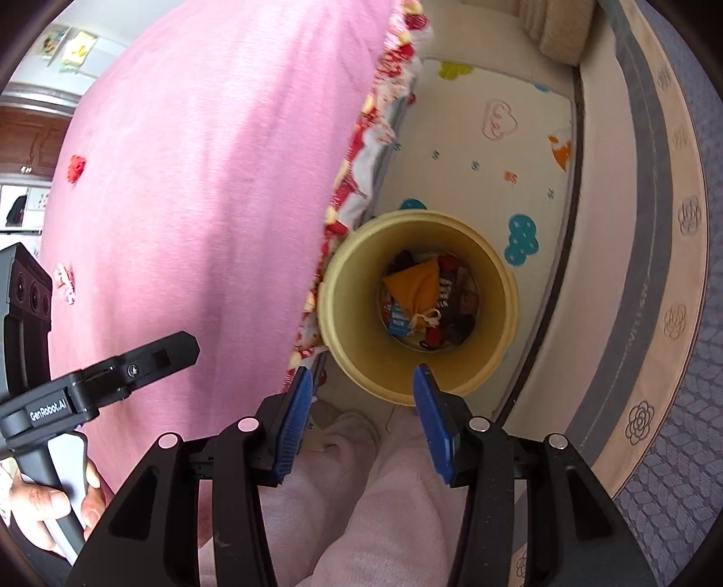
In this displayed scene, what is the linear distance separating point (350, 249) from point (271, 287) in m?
0.137

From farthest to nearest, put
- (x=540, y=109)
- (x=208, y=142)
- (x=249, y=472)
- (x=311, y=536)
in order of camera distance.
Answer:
1. (x=540, y=109)
2. (x=311, y=536)
3. (x=208, y=142)
4. (x=249, y=472)

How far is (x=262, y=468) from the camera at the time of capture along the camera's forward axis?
2.57 inches

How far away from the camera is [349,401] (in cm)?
71.0

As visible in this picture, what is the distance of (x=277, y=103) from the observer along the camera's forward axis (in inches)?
8.53

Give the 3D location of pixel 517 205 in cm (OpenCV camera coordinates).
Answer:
(36.9, -23.0, 54.9)

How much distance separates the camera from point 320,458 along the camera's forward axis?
52.8cm

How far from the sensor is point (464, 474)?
64mm

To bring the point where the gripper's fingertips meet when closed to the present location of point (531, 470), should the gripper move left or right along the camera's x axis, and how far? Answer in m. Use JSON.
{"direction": "right", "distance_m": 0.052}

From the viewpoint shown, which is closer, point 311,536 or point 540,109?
point 311,536

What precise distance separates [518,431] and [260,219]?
58.9 centimetres

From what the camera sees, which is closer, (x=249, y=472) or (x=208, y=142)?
(x=249, y=472)

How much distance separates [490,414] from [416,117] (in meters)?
0.790

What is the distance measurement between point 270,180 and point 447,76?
2.245ft

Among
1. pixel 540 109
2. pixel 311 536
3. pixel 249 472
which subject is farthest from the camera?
pixel 540 109

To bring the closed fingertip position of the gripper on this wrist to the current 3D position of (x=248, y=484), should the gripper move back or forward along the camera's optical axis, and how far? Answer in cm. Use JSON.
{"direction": "back", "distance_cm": 7.3}

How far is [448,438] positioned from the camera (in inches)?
2.90

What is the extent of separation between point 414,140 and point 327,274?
46.2 centimetres

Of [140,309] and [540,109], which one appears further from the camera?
[540,109]

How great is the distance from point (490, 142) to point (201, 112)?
63.8 centimetres

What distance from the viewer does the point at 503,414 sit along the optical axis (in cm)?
56.2

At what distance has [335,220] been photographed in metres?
0.441

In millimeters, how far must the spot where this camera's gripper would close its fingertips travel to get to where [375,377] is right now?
315

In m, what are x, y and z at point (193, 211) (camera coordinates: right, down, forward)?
(-0.150, -0.082, 0.208)

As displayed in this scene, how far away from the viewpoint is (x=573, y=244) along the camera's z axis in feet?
1.522

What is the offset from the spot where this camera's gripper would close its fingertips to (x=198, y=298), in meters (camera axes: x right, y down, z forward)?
(-0.155, -0.041, 0.104)

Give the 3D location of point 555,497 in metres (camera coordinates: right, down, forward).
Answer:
(0.050, 0.050, 0.044)
